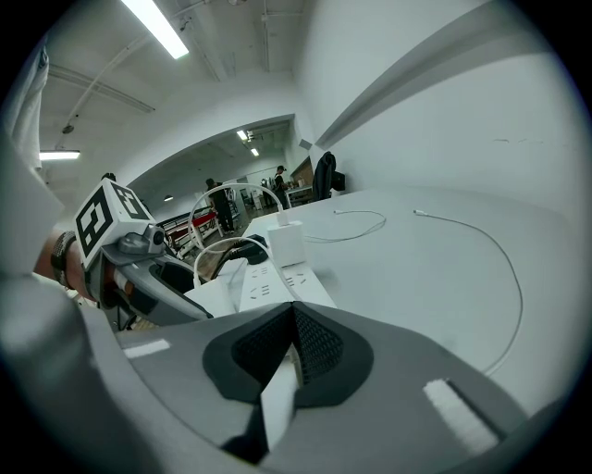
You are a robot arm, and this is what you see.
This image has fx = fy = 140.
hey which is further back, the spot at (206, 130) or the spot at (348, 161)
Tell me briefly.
Looks like the spot at (206, 130).
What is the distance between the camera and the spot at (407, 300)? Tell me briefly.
About 0.12 metres from the camera.
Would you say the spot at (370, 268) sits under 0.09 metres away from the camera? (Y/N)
N
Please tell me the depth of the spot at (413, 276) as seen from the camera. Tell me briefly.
Somewhere near 0.15 metres.
